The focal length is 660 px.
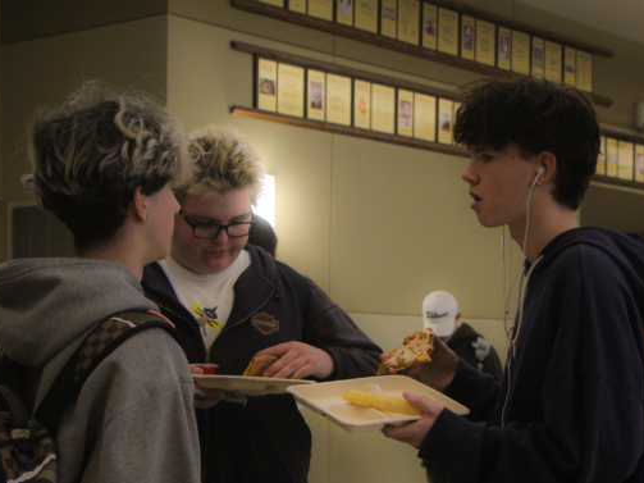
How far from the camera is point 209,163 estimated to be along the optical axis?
2.18 metres

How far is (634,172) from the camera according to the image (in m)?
6.30

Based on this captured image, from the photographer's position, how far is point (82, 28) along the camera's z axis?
4.13 metres

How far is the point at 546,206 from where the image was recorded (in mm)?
1652

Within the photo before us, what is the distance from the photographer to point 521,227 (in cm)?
169

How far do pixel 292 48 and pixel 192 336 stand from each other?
2788 millimetres

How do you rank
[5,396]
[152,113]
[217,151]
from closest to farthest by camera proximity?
[5,396], [152,113], [217,151]

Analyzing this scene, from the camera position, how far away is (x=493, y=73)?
5.43 meters

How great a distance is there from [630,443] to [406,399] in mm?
504

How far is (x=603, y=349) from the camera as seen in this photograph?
1382 millimetres

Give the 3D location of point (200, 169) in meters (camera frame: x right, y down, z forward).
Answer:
(-0.40, -0.23, 2.18)

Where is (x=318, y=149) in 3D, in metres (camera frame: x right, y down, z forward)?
(-0.03, -0.62, 4.48)

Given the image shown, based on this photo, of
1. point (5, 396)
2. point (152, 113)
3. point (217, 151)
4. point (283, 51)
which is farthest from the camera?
point (283, 51)

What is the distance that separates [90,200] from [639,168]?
6154 mm

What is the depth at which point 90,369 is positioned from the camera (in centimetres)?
119

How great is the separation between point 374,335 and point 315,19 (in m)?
2.19

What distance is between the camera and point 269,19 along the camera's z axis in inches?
168

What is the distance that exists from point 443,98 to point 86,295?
4.29m

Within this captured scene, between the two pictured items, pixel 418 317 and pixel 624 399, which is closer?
pixel 624 399

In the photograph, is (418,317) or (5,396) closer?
(5,396)

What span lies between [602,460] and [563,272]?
0.40 metres

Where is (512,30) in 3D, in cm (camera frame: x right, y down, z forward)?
(161, -178, 554)

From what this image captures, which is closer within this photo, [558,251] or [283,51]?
[558,251]
